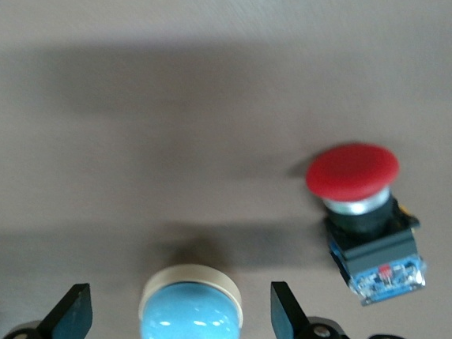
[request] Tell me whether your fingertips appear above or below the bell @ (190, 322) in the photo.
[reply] above
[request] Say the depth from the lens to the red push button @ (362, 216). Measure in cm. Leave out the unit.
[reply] 13.4
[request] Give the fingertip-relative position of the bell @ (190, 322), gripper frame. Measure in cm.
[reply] 0.5 right, then 1.9 down, then 0.1 back
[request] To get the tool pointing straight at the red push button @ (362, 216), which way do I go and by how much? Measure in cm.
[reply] 8.2 right, then 4.5 up
